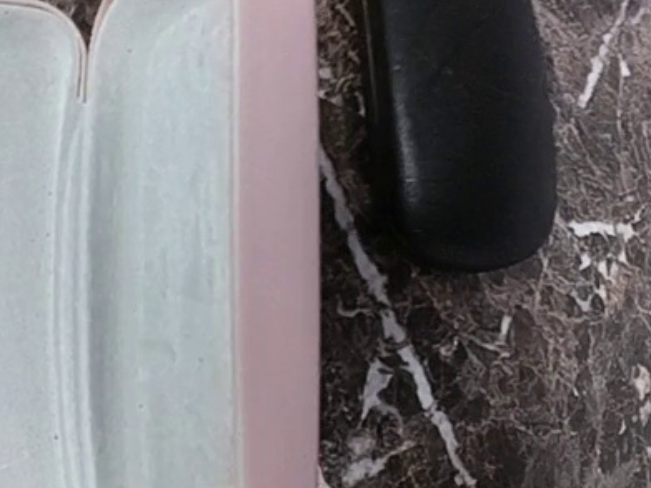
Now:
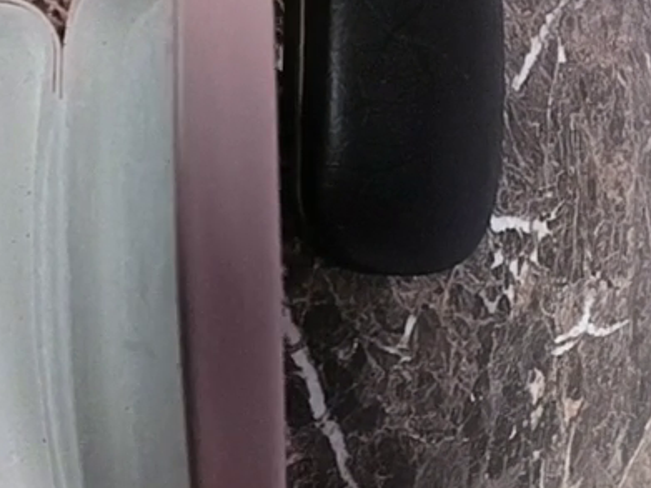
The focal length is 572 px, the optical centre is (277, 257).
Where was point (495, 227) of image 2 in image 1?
[578, 232]
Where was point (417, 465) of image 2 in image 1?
[526, 456]
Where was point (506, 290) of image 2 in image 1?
[598, 290]
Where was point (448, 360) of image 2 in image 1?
[547, 356]
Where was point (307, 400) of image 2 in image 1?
[415, 392]
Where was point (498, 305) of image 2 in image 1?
[591, 304]
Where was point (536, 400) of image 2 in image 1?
[644, 396]
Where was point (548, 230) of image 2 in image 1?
[634, 232]
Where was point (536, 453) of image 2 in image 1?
[650, 450]
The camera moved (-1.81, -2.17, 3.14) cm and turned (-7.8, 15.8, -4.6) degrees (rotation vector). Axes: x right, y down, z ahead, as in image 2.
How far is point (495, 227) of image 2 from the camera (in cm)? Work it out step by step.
Same point in image 1: (578, 232)
Lens distortion: too large to triangulate
Estimated depth ≈ 20.3 cm
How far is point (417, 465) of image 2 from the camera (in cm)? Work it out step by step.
Same point in image 1: (526, 456)
Lens distortion: too large to triangulate
Estimated depth ≈ 19.4 cm
